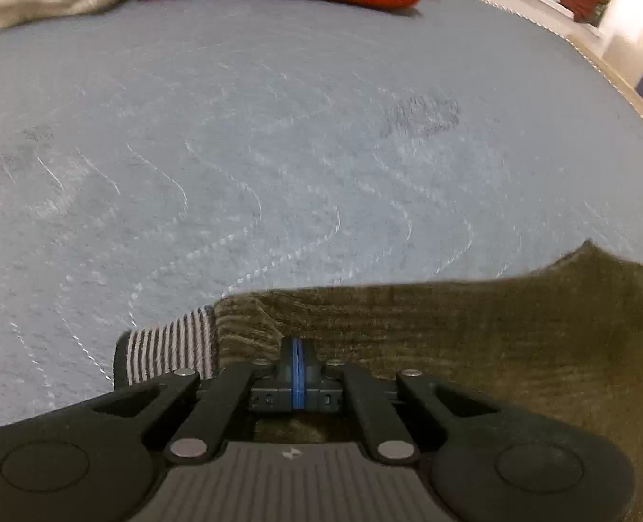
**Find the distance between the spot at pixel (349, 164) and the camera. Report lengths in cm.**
About 27.7 cm.

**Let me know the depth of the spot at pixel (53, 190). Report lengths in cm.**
21.9 cm from the camera.

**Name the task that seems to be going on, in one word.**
Folding

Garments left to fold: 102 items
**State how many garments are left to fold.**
There are 102 items left to fold.

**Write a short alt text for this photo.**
A black gripper is at the edge of a brown ribbed garment with a striped band, lying on a grey stitched surface.

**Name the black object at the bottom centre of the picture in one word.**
Gripper

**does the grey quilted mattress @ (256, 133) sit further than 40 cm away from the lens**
No

